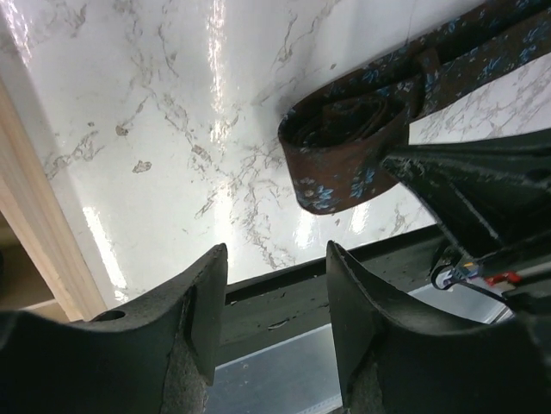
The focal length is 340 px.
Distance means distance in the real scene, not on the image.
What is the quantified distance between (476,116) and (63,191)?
32.1 cm

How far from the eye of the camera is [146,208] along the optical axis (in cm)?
21.6

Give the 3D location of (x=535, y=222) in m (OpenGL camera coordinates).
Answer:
(0.125, -0.007, -0.164)

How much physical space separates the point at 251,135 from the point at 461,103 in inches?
7.14

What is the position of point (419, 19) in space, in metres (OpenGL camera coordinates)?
(0.087, 0.118, -0.208)

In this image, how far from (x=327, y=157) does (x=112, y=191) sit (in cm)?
12.7

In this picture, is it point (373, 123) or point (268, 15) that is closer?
point (268, 15)

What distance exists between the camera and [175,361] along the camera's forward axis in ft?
0.244

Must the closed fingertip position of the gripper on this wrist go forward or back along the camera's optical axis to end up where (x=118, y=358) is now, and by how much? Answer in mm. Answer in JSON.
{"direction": "back", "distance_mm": 99}

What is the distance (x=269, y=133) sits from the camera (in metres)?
0.217

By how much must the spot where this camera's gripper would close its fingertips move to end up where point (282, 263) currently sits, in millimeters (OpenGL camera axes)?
(4, -33, -171)

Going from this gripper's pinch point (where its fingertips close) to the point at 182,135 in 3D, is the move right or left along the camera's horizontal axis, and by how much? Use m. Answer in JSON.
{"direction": "left", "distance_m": 0.054}

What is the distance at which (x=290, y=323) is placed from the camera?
1.294 feet

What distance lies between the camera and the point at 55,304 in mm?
171

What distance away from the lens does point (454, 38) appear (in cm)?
21.8

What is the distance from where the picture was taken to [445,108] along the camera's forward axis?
0.271m

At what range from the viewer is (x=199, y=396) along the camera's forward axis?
9.5 cm

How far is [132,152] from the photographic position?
7.38 inches

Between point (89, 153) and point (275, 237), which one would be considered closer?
point (89, 153)

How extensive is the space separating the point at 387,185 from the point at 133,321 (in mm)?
185

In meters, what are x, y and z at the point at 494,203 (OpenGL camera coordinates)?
(0.113, 0.003, -0.177)

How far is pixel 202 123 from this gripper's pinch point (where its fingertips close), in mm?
92

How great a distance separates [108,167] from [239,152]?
77mm

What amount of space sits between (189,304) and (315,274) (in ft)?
0.929

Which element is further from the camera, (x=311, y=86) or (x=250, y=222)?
(x=250, y=222)

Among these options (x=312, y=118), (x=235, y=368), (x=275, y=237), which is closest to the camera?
(x=312, y=118)

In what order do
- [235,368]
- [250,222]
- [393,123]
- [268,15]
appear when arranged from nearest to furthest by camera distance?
[268,15], [393,123], [250,222], [235,368]
